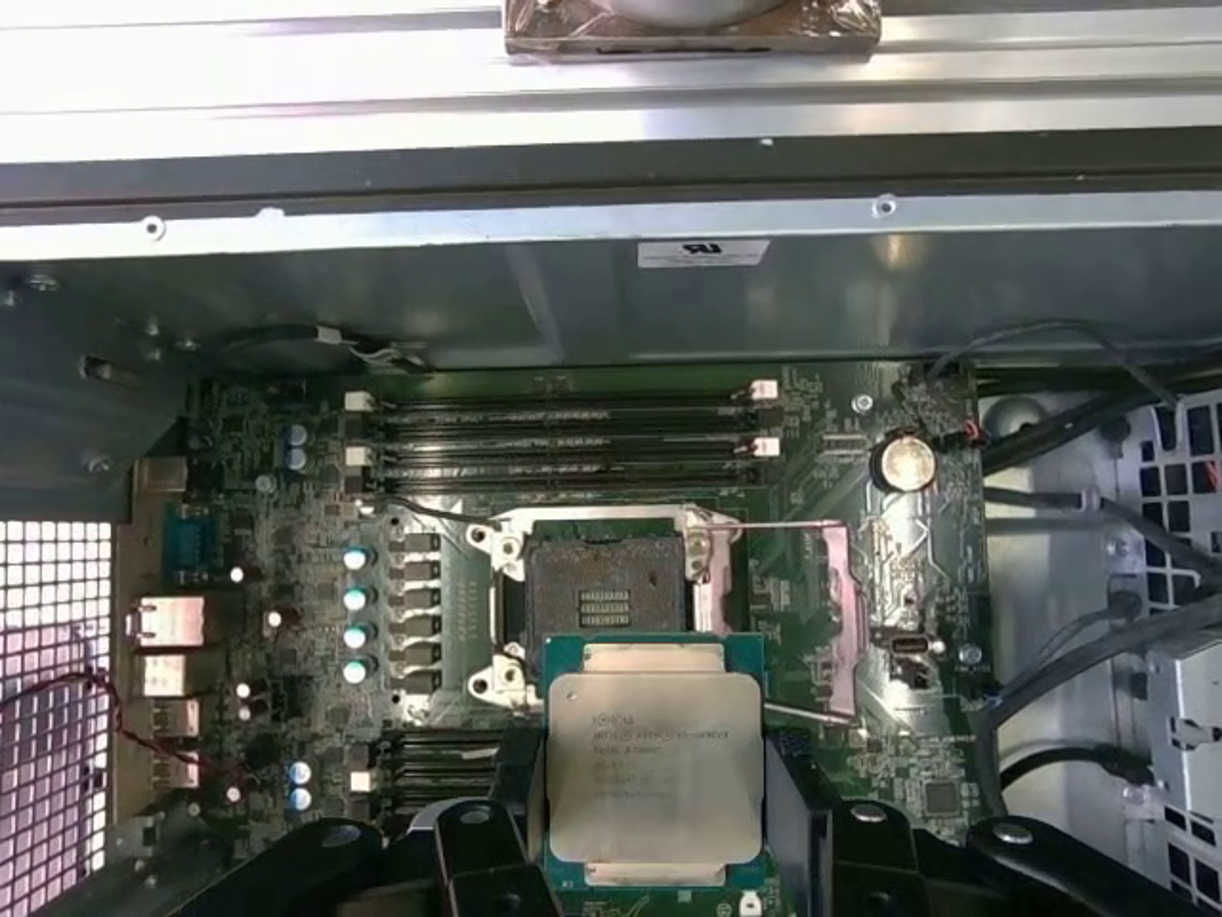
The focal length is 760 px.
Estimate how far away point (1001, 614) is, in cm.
29.2
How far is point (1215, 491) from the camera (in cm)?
25.1
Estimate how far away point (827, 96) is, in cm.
32.2
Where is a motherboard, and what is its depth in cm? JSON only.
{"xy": [388, 543], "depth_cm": 28.6}
